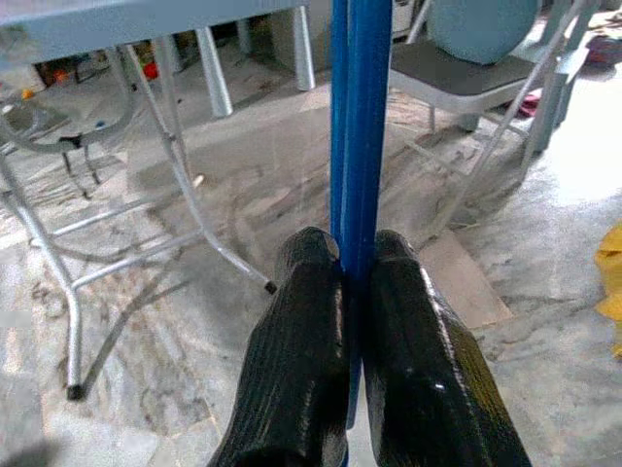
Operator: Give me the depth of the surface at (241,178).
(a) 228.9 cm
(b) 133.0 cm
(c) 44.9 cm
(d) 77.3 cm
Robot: b
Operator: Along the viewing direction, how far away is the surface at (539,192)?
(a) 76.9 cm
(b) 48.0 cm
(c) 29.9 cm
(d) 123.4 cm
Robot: d
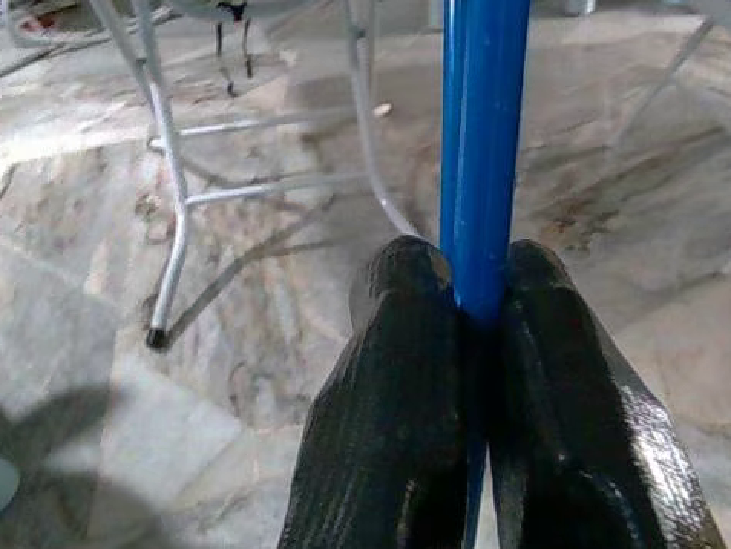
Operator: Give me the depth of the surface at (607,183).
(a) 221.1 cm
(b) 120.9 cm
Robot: b
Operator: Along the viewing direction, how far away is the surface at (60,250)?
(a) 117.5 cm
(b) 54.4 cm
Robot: a
